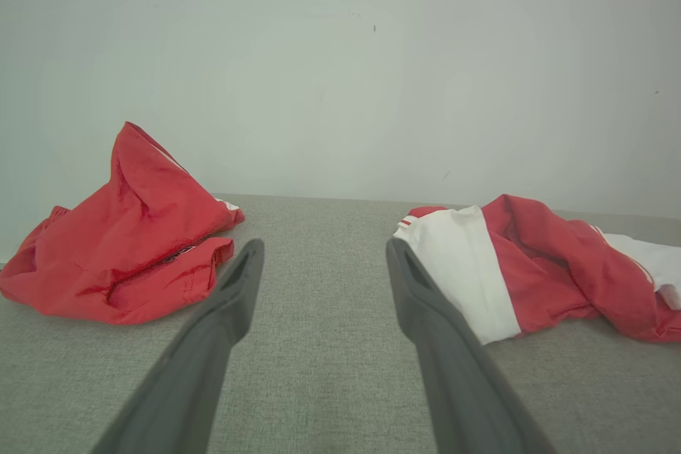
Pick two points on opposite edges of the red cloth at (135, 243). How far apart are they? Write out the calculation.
Real size: about 17.1 cm
Edges: (74, 318), (190, 176)
Size in the image = sqrt((190 - 74)^2 + (318 - 176)^2) = 183 px
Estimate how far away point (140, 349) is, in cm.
21.7
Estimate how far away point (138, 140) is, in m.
0.304
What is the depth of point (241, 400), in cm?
19.3
